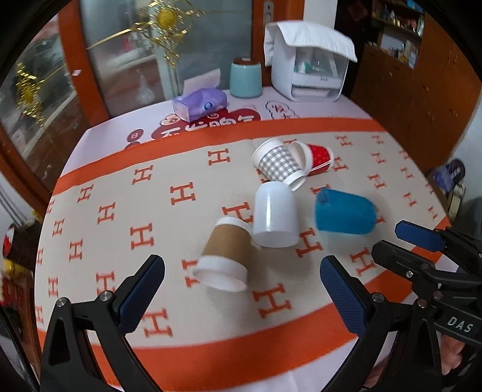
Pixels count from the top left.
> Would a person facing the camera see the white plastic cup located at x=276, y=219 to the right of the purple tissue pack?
no
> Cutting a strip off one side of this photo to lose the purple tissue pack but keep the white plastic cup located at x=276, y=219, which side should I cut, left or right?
left
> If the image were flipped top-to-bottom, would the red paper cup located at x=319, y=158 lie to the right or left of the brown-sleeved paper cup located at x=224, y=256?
right
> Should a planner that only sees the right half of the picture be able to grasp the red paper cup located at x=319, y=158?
yes
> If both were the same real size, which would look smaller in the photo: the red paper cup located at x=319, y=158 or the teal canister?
the teal canister
